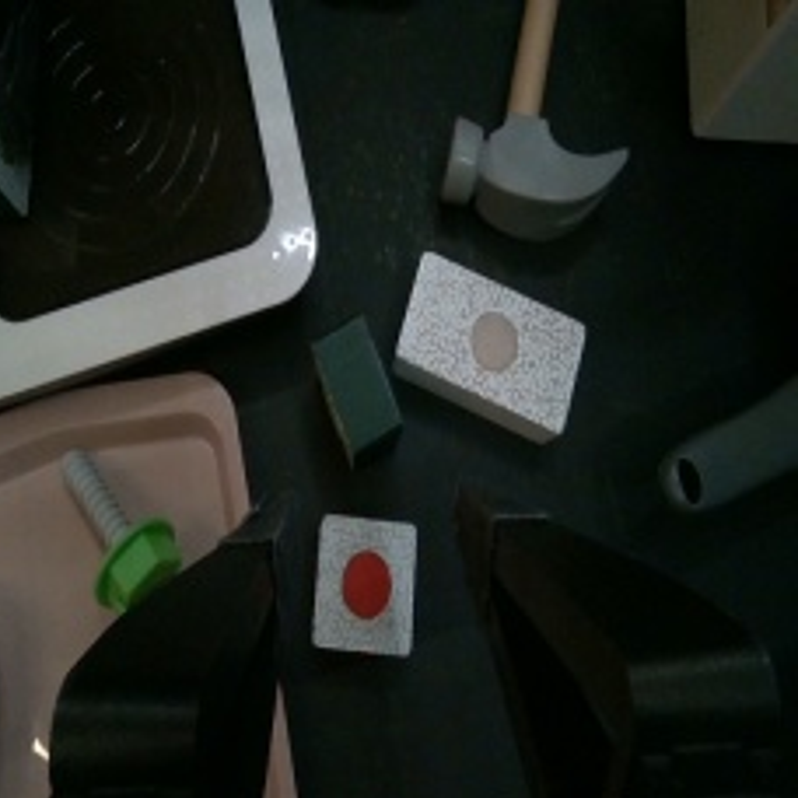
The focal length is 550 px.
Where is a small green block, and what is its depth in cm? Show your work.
Location: (355, 386)
Opposite edges: (327, 403), (386, 380)
Size in pixels = √((386 − 327)² + (403 − 380)²) = 63 px
Real size ≈ 2.1 cm
Distance = focal length × real size ÷ size in pixels = 550 × 2.1 ÷ 63 = 18.3 cm
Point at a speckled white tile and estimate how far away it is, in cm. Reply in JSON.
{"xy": [495, 344], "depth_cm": 20.4}
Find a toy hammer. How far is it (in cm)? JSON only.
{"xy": [537, 159], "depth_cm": 21.1}
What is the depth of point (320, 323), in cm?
22.2
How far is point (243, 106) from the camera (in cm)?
20.7
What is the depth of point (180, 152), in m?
0.20
